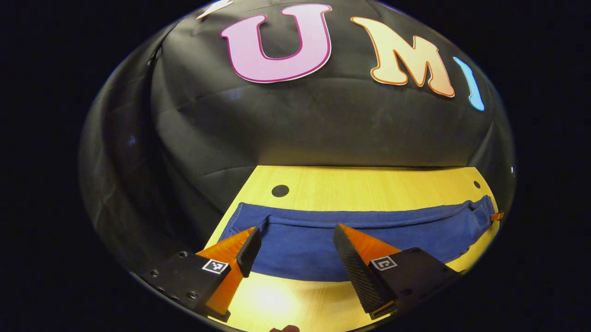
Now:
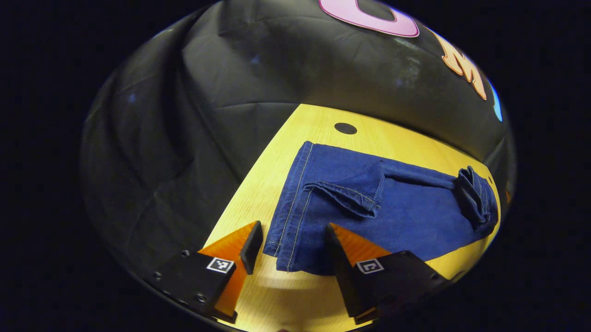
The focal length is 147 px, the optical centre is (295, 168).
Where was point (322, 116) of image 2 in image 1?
[269, 176]
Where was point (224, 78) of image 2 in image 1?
[197, 152]
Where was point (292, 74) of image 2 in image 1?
[241, 145]
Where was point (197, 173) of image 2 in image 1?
[199, 222]
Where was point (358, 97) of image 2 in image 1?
[295, 154]
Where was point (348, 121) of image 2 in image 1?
[288, 179]
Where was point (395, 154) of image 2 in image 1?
[319, 207]
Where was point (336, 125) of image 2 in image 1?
[274, 186]
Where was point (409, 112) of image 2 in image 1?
[347, 153]
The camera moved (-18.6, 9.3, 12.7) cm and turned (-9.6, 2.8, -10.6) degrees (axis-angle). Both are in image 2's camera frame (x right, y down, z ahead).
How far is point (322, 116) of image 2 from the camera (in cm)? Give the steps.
Same point in image 1: (269, 176)
Lens distortion: too large to triangulate
Depth ≈ 36.7 cm
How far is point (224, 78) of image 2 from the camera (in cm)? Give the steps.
Same point in image 1: (197, 152)
Lens distortion: too large to triangulate
Depth ≈ 35.6 cm
